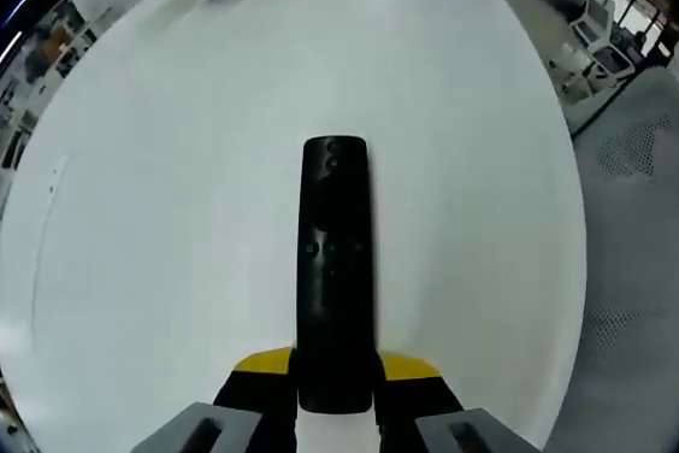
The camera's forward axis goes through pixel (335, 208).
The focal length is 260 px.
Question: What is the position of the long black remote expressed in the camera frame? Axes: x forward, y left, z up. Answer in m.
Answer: (0.115, 0.003, -0.019)

